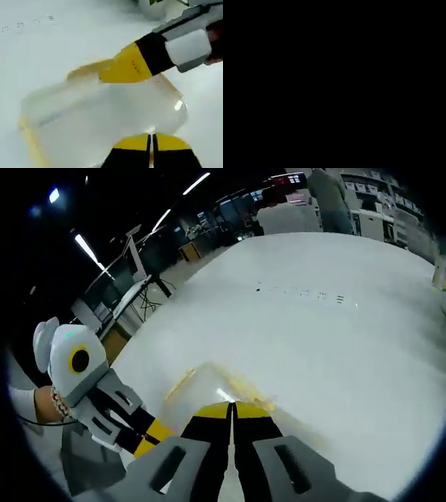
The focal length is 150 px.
The surface at (x=200, y=156) — depth, in inches? Format: JSON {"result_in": 7.7}
I'd like to know which is nearer the camera: the surface at (x=82, y=147) or the surface at (x=104, y=58). Format: JSON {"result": "surface at (x=82, y=147)"}
Between the surface at (x=219, y=79) and the surface at (x=202, y=160), which is nearer the lens? Format: JSON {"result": "surface at (x=202, y=160)"}
Find the distance between the surface at (x=147, y=122) and the camera. Use inches. Format: JSON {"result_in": 8.9}
If I'm looking through this camera, how far away is the surface at (x=32, y=92), in inches? Format: JSON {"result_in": 8.2}
Work out how far the surface at (x=82, y=147) is from the surface at (x=104, y=58). Use inches. Format: JSON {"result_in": 7.0}
